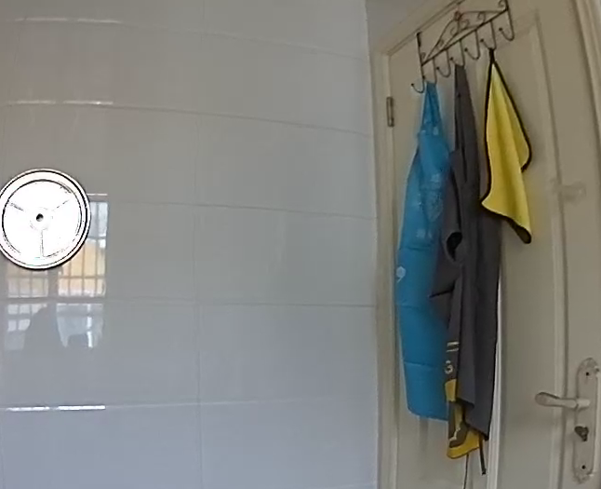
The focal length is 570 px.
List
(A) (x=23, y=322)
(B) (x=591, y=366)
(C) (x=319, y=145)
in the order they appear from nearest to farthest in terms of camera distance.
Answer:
(B) (x=591, y=366)
(A) (x=23, y=322)
(C) (x=319, y=145)

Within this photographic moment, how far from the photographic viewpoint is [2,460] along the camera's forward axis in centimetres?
131.0

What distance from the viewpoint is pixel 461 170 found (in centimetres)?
132.8

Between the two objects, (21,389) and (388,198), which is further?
(388,198)

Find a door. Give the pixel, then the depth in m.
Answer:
[516, 360], 1.203 m

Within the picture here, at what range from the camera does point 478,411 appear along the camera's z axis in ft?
3.97

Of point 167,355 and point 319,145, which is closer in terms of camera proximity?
point 167,355

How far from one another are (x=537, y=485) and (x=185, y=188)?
47.70 inches

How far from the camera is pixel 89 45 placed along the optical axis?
5.201 feet

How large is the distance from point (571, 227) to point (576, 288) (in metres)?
0.12

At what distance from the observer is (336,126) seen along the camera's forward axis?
185.7 cm

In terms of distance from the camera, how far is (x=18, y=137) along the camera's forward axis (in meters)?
1.47

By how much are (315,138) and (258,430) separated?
0.92m

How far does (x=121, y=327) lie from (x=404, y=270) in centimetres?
78.0

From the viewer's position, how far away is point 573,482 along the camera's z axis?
3.237 ft

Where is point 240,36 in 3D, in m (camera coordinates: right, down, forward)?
(-0.190, -0.683, 1.780)

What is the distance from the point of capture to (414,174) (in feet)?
4.98

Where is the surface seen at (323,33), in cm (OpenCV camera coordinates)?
(7.8, -74.1, 190.3)
